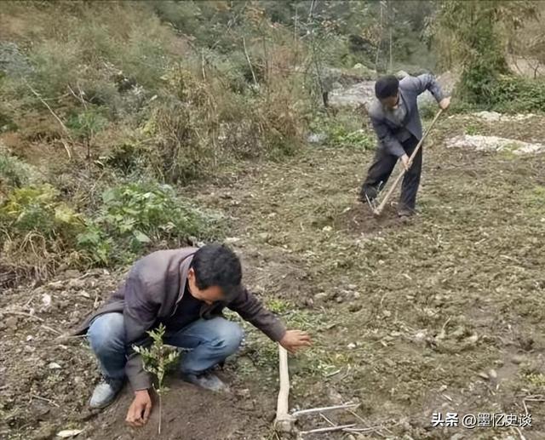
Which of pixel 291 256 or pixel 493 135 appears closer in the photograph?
pixel 291 256

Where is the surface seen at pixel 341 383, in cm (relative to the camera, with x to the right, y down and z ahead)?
(33, 80, 321)

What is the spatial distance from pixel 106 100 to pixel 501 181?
15.8 feet

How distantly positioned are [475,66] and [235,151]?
526 centimetres

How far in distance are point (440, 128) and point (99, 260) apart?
6261 mm

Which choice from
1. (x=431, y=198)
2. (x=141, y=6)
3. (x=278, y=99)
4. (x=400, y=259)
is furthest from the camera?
(x=141, y=6)

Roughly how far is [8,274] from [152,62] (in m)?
5.98

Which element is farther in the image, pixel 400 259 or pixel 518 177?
pixel 518 177

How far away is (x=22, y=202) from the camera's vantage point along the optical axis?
4715mm

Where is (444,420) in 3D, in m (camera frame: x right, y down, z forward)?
(0.76, 0.89, 2.92)

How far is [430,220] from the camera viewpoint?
5.43 metres

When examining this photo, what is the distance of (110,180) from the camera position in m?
6.00

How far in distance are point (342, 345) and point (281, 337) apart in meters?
0.78

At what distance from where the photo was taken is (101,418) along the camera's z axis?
2.95 metres

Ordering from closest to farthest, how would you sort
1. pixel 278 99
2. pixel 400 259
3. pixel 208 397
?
1. pixel 208 397
2. pixel 400 259
3. pixel 278 99

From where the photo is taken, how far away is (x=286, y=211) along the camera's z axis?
19.6 feet

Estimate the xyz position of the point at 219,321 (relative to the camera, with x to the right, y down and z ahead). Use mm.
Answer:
(-239, 456, 2957)

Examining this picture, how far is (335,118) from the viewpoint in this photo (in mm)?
9414

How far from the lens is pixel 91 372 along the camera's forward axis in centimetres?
329

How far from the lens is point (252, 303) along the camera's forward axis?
284cm

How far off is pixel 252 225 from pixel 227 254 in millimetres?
3087

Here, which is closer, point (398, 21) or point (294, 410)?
point (294, 410)

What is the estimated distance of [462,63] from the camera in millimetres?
11055
